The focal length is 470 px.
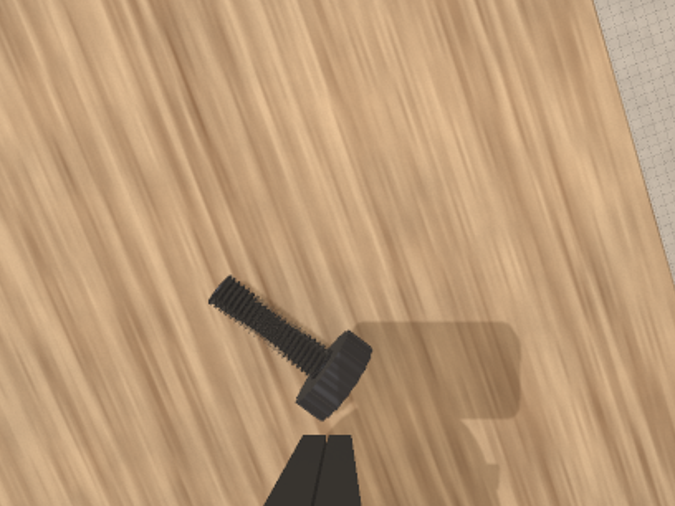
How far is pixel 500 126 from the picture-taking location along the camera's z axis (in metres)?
0.21

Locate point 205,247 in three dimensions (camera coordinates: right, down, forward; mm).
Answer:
(-61, -3, 224)

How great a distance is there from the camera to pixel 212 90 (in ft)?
0.70

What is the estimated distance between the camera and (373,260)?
0.22 metres

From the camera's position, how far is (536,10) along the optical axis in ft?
0.66

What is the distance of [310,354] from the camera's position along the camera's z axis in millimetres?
202

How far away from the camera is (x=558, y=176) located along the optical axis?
20.9 cm

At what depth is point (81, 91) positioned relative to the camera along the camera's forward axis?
219mm

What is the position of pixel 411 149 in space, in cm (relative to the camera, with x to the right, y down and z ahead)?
(3.4, -4.7, 21.2)

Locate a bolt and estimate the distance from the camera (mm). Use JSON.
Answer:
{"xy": [300, 349], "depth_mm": 200}

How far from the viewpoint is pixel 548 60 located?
20.4 cm
